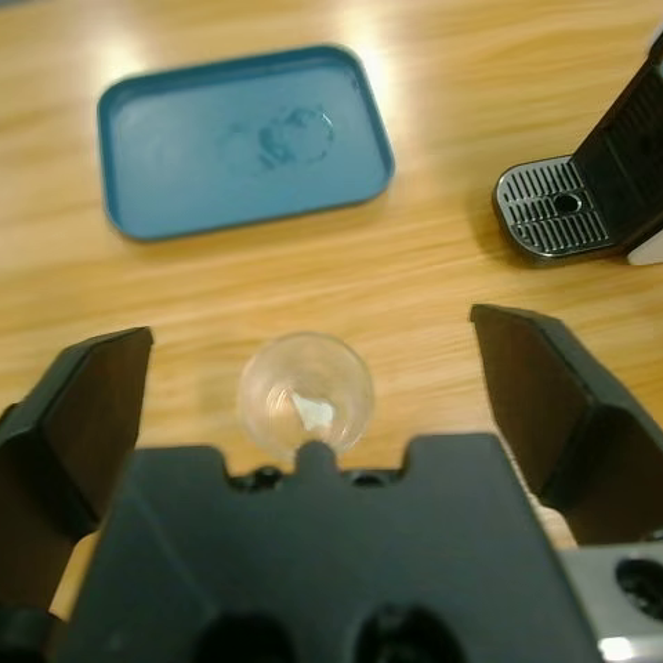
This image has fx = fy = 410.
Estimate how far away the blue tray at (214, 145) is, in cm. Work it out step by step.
Real span ≈ 24.0 cm
Opposite edges: (103, 165), (379, 117)
Span in the image = √((379 − 103)² + (165 − 117)²) = 280 px
Distance = focal length × real span / span in the image = 410 × 24.0 / 280 = 35.1 cm
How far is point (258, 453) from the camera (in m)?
0.288
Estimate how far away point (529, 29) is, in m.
0.398
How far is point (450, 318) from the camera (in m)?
0.316
